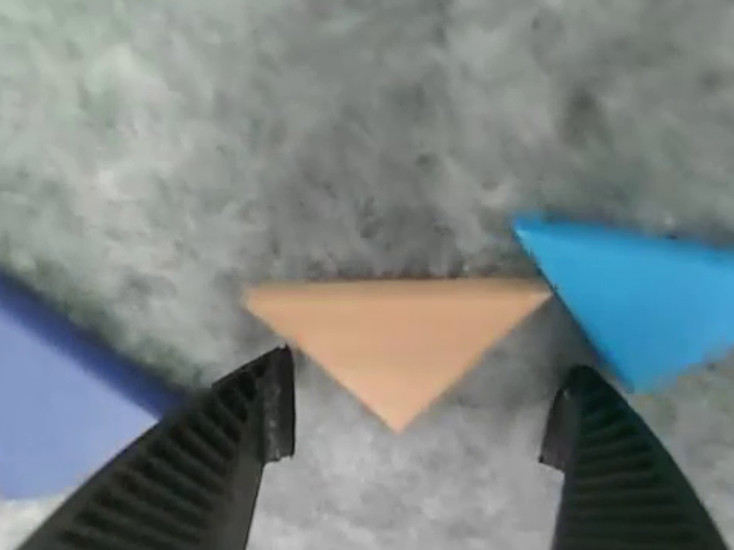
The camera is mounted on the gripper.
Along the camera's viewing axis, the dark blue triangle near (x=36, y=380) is 12.0 cm out.
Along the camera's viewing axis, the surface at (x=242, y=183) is 11.4 cm out.
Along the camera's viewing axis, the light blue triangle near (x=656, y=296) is 10.7 cm out.
